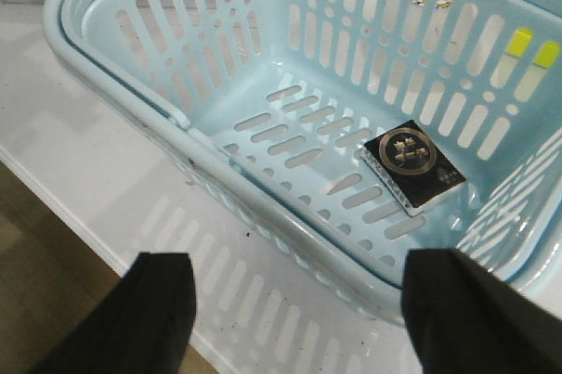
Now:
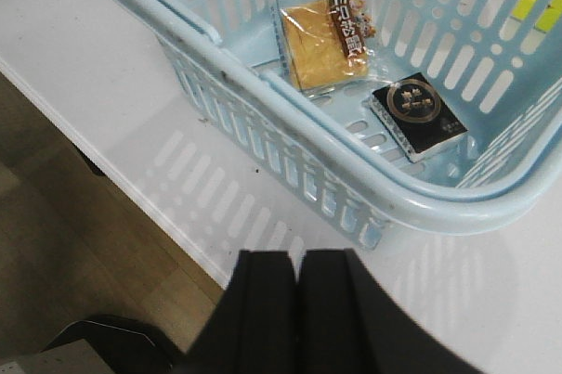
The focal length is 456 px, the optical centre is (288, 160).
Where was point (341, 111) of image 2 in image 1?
[333, 164]
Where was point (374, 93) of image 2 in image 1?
[366, 144]
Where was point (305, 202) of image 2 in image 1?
[299, 267]
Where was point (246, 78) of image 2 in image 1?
[215, 165]
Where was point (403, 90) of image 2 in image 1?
[396, 140]
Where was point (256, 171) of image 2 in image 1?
[247, 234]
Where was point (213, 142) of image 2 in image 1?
[201, 206]
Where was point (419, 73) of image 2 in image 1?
[411, 121]
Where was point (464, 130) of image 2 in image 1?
[463, 179]
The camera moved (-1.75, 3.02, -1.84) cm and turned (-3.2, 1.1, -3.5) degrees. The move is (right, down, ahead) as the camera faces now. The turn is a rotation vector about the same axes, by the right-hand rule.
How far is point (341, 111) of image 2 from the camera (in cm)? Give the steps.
Match in image 1: (333, 164)
Lens distortion: small
Without the rotation = (333, 164) rotated by (3.2, -1.1, 3.5) degrees = (325, 141)
Parallax in y = 141 - 111 = 30 px
Pixels from centre = 141 - 160 = -19 px
Depth = (focal length · move down - pixels from centre · move ahead) / parallax = (456 · 3.02 - (-19) · (-1.84)) / 30 = (1377.12 - 34.96) / 30 = 1342.16 / 30 = 44.7 cm
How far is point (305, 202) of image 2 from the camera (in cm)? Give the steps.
Match in image 1: (299, 267)
Lens distortion: small
Without the rotation = (299, 267) rotated by (3.2, -1.1, 3.5) degrees = (284, 241)
Parallax in y = 241 - 202 = 39 px
Pixels from centre = 241 - 160 = 81 px
Depth = (focal length · move down - pixels from centre · move ahead) / parallax = (456 · 3.02 - 81 · (-1.84)) / 39 = (1377.12 - (-149.04)) / 39 = 1526.16 / 39 = 39.1 cm
